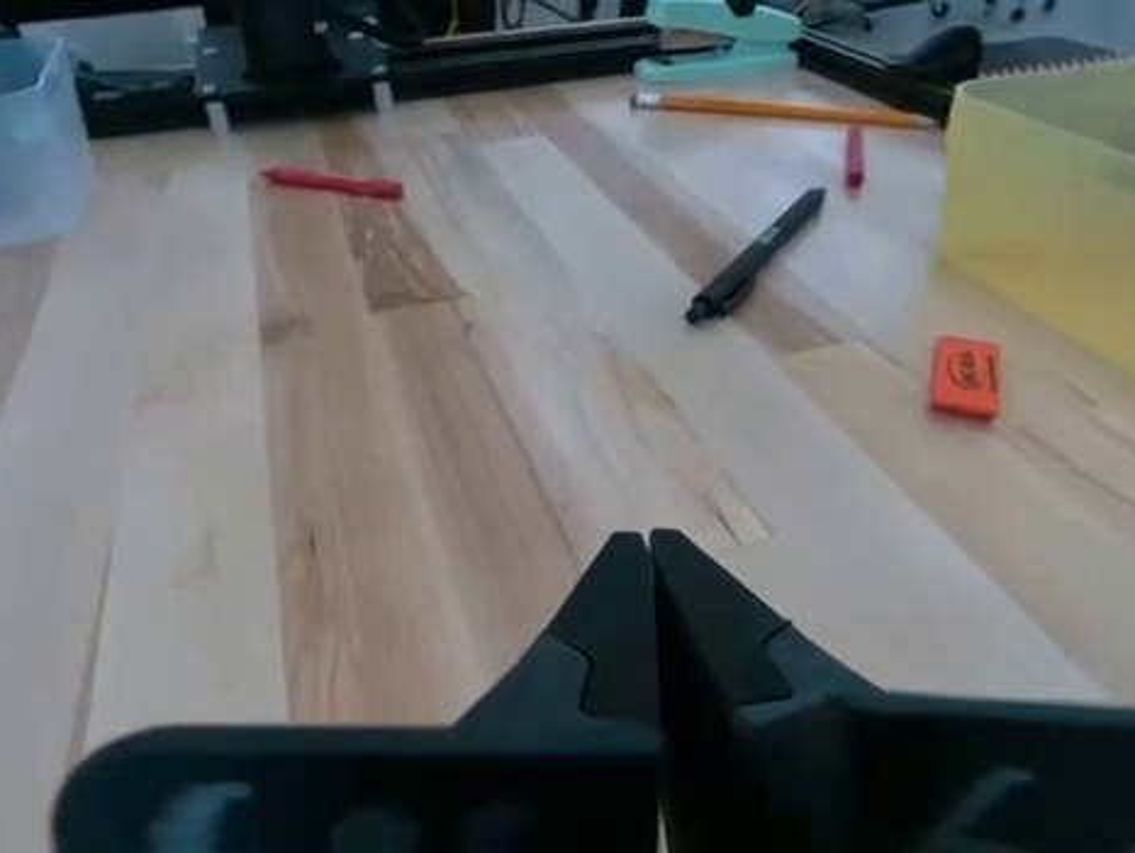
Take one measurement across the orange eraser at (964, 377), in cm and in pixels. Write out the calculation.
Actual span: about 2.3 cm
Opposite edges: (931, 377), (999, 377)
Apparent span = 999 - 931 = 68 px
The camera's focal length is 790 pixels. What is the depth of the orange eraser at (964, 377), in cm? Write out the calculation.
Distance from the camera = focal length * actual span / apparent span = 790 * 2.3 / 68 = 26.7 cm
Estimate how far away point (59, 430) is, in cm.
26.4
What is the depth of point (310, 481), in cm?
24.2
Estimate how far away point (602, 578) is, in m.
0.09
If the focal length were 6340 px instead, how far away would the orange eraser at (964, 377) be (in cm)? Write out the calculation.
Distance from the camera = focal length * actual span / apparent span = 6340 * 2.3 / 68 = 214.4 cm
